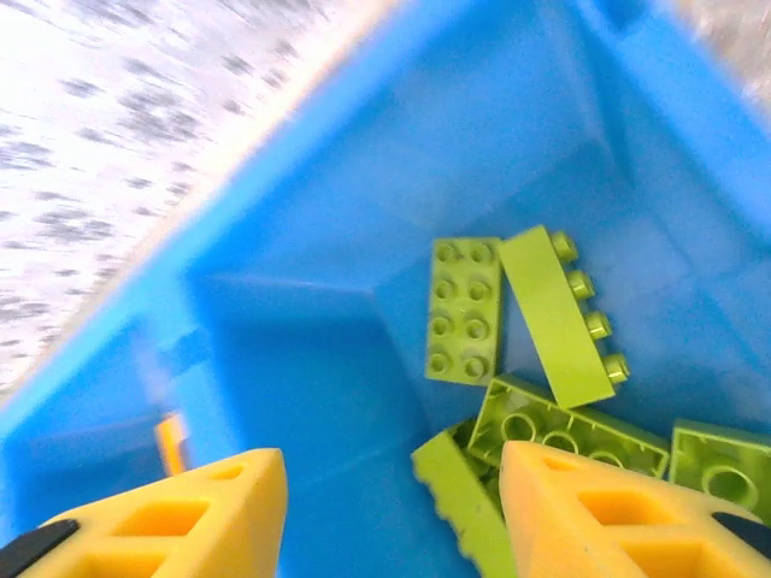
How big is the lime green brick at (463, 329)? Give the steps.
True size ≈ 6.2 cm
Edges: (461, 381), (467, 238)
Apparent size = √((467 - 461)² + (381 - 238)²) = 143 px
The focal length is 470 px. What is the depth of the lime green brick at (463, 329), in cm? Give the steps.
Distance from the camera = focal length × true size / apparent size = 470 × 6.2 / 143 = 20.4 cm
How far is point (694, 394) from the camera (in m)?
0.167
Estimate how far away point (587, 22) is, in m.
0.093
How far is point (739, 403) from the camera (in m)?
0.159
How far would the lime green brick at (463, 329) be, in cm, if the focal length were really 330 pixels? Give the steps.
Distance from the camera = focal length × true size / apparent size = 330 × 6.2 / 143 = 14.3 cm
